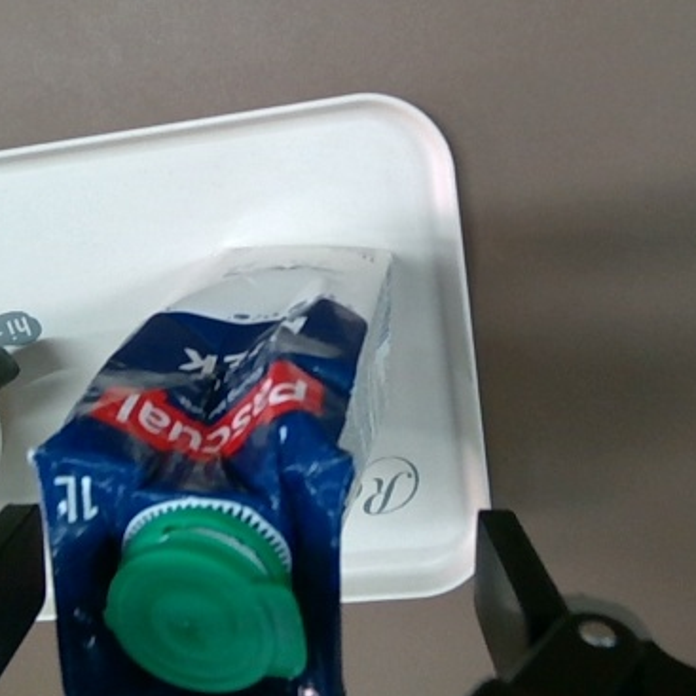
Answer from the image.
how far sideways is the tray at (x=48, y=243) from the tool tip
105 millimetres to the left
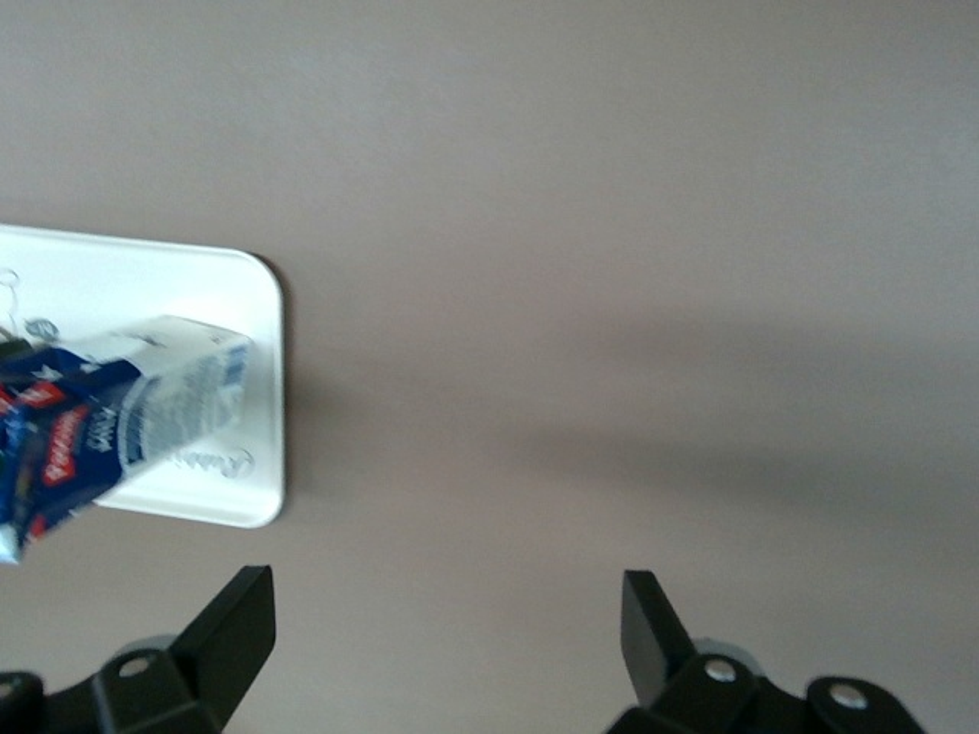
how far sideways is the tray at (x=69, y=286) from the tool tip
309 millimetres to the left
